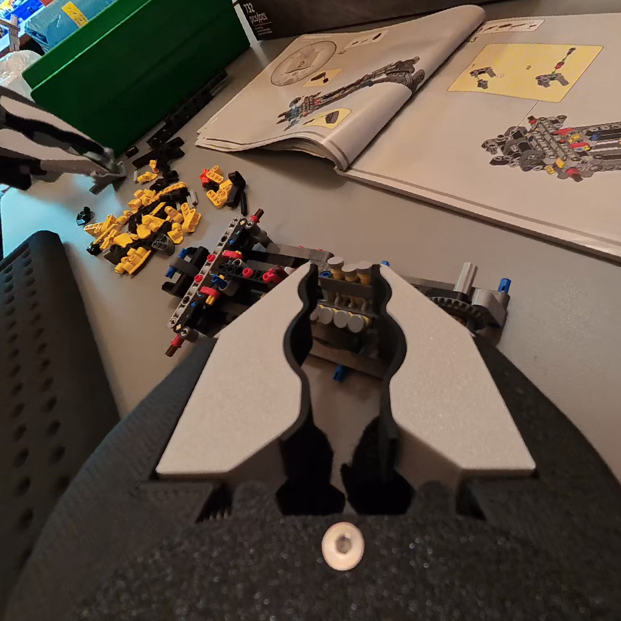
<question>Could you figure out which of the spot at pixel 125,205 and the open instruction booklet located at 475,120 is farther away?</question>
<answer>the spot at pixel 125,205</answer>
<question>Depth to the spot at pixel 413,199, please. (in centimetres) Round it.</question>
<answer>22 centimetres</answer>
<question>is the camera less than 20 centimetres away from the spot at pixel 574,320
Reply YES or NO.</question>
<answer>YES</answer>
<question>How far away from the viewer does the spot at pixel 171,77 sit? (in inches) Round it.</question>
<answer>19 inches</answer>
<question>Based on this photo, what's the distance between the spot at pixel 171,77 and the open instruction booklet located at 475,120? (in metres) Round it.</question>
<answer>0.44 metres</answer>
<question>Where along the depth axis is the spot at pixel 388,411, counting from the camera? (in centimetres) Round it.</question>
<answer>7 centimetres</answer>
